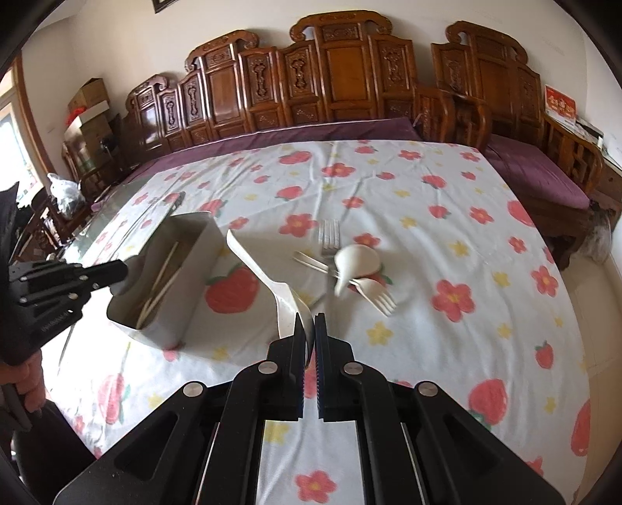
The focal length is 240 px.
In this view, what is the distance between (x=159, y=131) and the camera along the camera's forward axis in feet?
4.24

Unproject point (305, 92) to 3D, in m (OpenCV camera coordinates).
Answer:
(-0.022, -0.879, 1.013)

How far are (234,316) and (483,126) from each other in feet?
2.60

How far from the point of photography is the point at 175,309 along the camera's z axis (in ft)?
0.82

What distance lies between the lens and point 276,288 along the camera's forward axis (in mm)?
152

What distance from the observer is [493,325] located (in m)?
0.20

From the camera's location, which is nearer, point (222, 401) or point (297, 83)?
point (222, 401)

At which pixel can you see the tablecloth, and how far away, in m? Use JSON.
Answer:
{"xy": [446, 349], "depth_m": 0.201}

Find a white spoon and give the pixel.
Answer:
(260, 272)

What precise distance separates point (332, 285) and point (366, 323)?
63 millimetres

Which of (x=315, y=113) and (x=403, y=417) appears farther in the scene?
(x=315, y=113)

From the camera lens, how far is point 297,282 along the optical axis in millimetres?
291

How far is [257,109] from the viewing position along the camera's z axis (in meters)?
1.11

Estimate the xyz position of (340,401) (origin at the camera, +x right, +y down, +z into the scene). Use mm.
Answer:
(10, 45, 68)

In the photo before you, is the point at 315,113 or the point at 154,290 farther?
the point at 315,113

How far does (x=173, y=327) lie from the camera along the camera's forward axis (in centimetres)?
24.5

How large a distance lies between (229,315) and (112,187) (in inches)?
66.71

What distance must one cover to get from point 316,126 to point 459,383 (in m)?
1.16

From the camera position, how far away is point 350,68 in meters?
0.89
